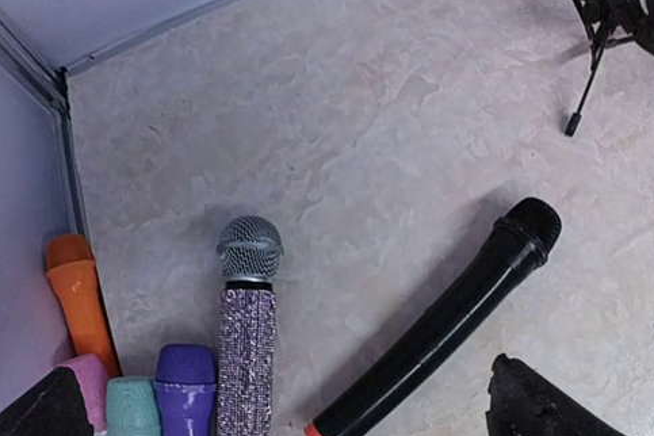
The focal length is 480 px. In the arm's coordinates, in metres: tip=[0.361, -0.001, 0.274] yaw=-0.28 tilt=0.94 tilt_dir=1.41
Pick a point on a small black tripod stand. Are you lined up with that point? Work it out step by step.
Small black tripod stand: at (595, 12)
Where the gripper would land if lowered straight down: (348, 386)
Gap right in the image ~ 0.252 m
Gap up in the image ~ 0.271 m
Image right, in the arm's axes = (cos(yaw), sin(yaw)) = (cos(-0.28), sin(-0.28)) = (0.961, -0.276)
Image up, in the arm's axes = (-sin(yaw), cos(yaw)) = (0.276, 0.961)
Move = gap right * image right + gap up * image up = 0.252 * (0.961, -0.276) + 0.271 * (0.276, 0.961) = (0.317, 0.191) m
Goal = tip + move = (0.361, -0.001) + (0.317, 0.191) = (0.678, 0.190) m
Distance to move = sqrt(0.317**2 + 0.191**2) = 0.370 m
Lined up (within 0.02 m)? 0.370 >= 0.02, so no
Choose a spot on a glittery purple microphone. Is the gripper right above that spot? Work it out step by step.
Glittery purple microphone: at (248, 249)
Where the gripper would land if lowered straight down: (348, 386)
Gap right in the image ~ -0.064 m
Gap up in the image ~ 0.099 m
Image right, in the arm's axes = (cos(yaw), sin(yaw)) = (cos(-0.28), sin(-0.28)) = (0.961, -0.276)
Image up, in the arm's axes = (-sin(yaw), cos(yaw)) = (0.276, 0.961)
Move = gap right * image right + gap up * image up = -0.064 * (0.961, -0.276) + 0.099 * (0.276, 0.961) = (-0.034, 0.113) m
Goal = tip + move = (0.361, -0.001) + (-0.034, 0.113) = (0.327, 0.112) m
Distance to move = sqrt((-0.034)**2 + 0.113**2) = 0.118 m
Lined up (within 0.02 m)? 0.118 >= 0.02, so no
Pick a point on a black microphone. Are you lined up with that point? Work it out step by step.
Black microphone: at (521, 238)
Where the gripper would land if lowered straight down: (348, 386)
Gap right in the image ~ 0.131 m
Gap up in the image ~ 0.088 m
Image right, in the arm's axes = (cos(yaw), sin(yaw)) = (cos(-0.28), sin(-0.28)) = (0.961, -0.276)
Image up, in the arm's axes = (-sin(yaw), cos(yaw)) = (0.276, 0.961)
Move = gap right * image right + gap up * image up = 0.131 * (0.961, -0.276) + 0.088 * (0.276, 0.961) = (0.150, 0.048) m
Goal = tip + move = (0.361, -0.001) + (0.150, 0.048) = (0.511, 0.047) m
Distance to move = sqrt(0.150**2 + 0.048**2) = 0.157 m
Lined up (within 0.02 m)? 0.157 >= 0.02, so no
